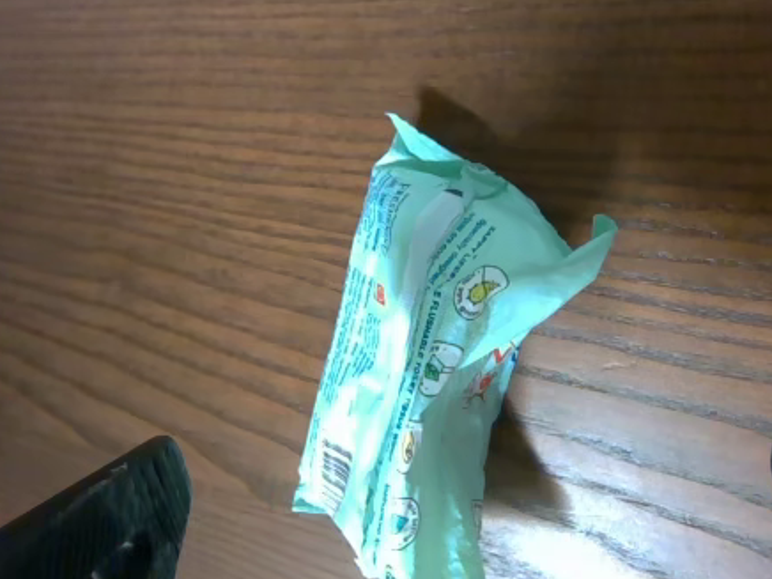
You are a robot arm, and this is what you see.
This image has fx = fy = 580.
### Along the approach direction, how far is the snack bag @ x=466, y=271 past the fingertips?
4.2 centimetres

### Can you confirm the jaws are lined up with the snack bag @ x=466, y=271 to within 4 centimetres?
Yes

